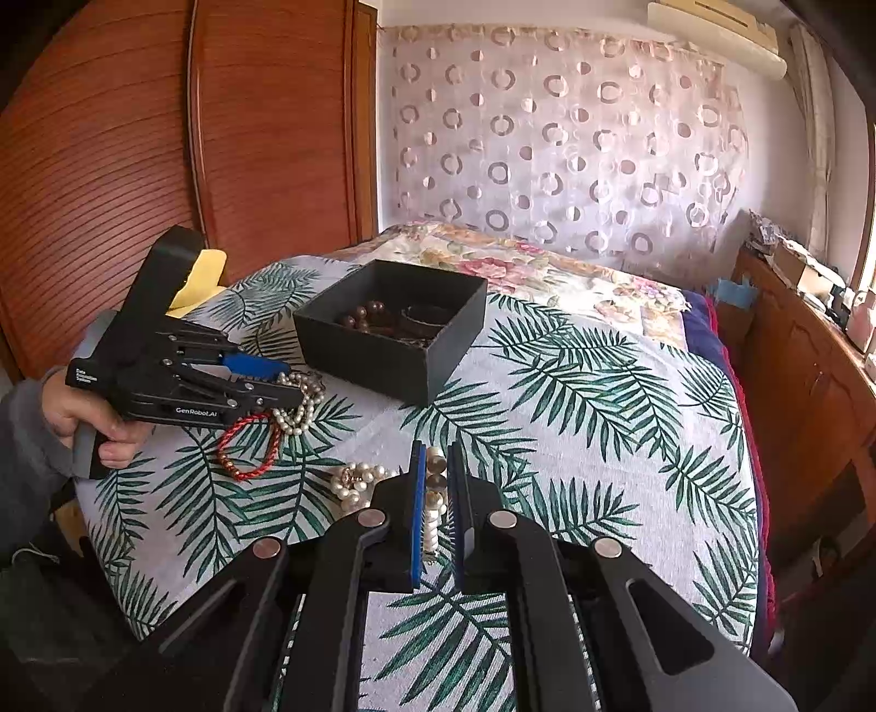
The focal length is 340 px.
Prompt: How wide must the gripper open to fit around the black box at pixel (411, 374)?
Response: About 152 mm.

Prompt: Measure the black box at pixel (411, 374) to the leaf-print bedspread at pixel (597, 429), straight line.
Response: About 146 mm.

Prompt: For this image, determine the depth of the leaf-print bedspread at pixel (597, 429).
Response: About 235 mm.

